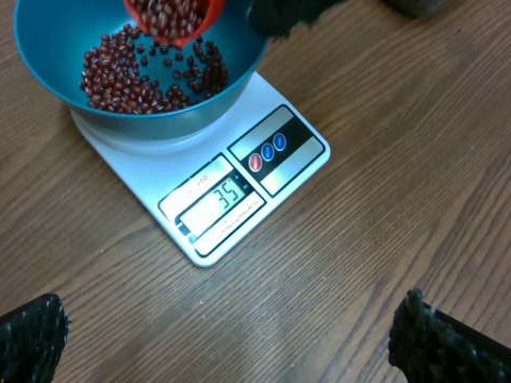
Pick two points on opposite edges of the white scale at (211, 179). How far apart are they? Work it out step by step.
True span ≈ 14.9 cm
Opposite edges: (136, 195), (266, 82)
Span in the image = √((266 − 136)² + (195 − 82)²) = 172 px
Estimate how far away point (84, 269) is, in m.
0.264
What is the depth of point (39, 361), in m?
0.084
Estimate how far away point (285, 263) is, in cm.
27.6
